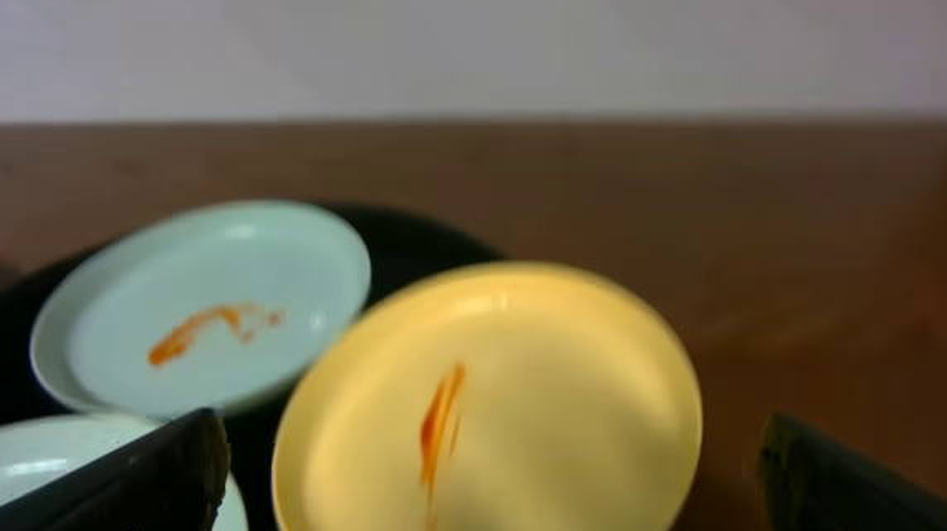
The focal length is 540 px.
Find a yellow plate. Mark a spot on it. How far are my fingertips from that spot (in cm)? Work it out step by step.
Where the fingertips would meet: at (484, 459), depth ≈ 9.5 cm
Yellow plate: at (525, 468), depth ≈ 23.3 cm
Ahead = object depth − fingertip depth = 23.3 − 9.5 = 13.8 cm
Right of the fingertips ≈ 1.8 cm
Down from the fingertips ≈ 5.5 cm
Straight-line distance = √(ahead² + right² + down²) = √(13.8² + 1.8² + 5.5²) = 15.0 cm
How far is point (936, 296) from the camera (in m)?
0.351
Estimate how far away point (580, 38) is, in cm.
54.3
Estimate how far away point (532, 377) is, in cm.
26.9
